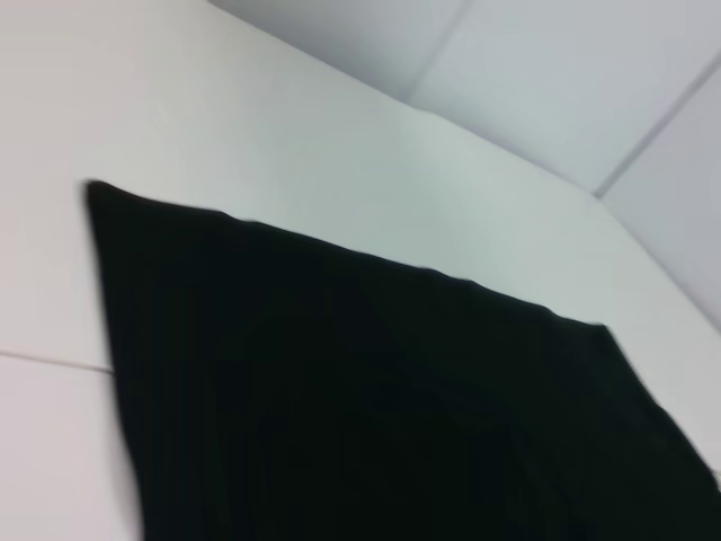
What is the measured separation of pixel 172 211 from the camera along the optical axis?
1.381 feet

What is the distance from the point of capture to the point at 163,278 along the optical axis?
0.370m

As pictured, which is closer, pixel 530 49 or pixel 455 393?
pixel 455 393

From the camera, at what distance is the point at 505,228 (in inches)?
29.08

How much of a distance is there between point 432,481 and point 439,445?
31 millimetres

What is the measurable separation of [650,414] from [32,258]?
486 millimetres

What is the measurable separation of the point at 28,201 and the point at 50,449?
147 millimetres

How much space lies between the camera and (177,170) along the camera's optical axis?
1.494 ft

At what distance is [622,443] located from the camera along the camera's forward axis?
1.688 ft

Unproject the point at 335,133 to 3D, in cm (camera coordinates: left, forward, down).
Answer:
(1.7, 66.5, -13.6)

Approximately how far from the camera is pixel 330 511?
31.2cm

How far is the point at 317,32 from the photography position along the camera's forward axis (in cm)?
81.7

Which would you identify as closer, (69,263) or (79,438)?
(79,438)

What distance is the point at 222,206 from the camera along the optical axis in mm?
457

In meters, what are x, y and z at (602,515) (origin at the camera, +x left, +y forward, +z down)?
(-0.155, 0.431, 0.151)

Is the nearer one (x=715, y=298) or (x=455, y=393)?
(x=455, y=393)

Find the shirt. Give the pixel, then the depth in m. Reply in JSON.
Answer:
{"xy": [372, 416], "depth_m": 0.380}

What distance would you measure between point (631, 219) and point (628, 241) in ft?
0.338
